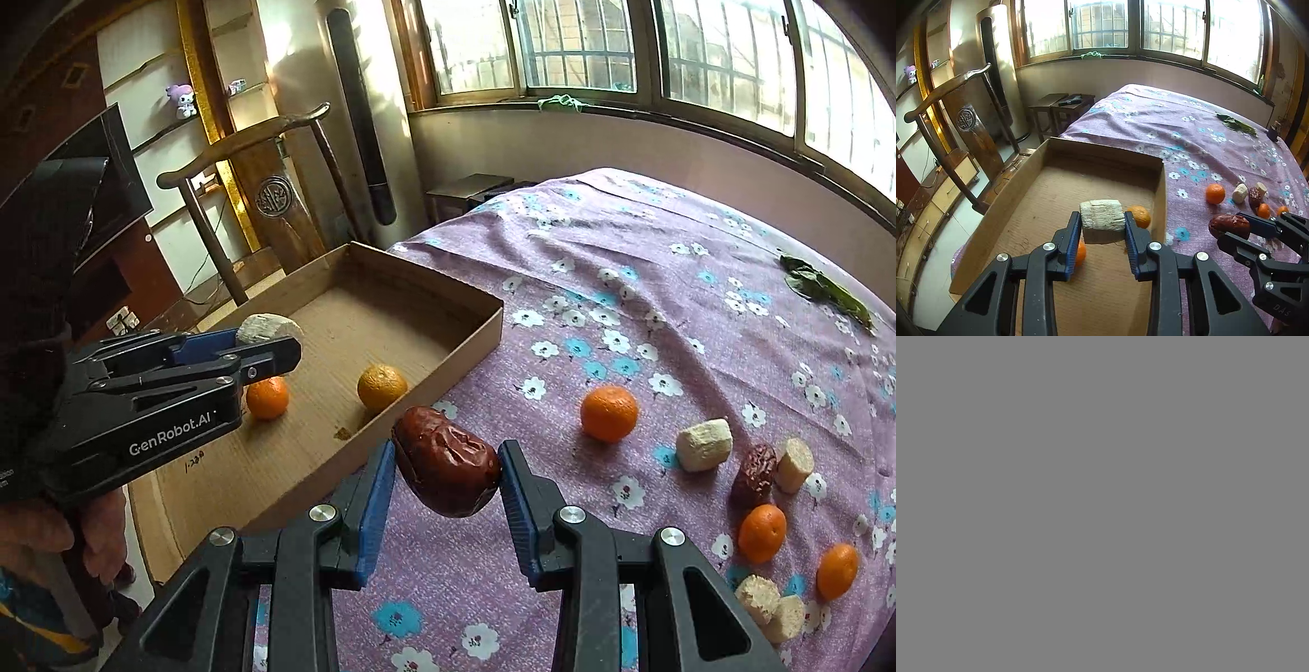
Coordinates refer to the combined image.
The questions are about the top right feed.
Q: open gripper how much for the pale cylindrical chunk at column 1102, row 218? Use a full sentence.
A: The width across the pale cylindrical chunk at column 1102, row 218 works out to 3.0 centimeters.
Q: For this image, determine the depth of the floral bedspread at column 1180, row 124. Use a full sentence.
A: The floral bedspread at column 1180, row 124 sits 40.2 centimeters from the camera.
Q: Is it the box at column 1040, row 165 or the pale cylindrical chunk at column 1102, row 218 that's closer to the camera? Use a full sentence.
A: Measured from the camera, the closer of the box at column 1040, row 165 and the pale cylindrical chunk at column 1102, row 218 is the pale cylindrical chunk.
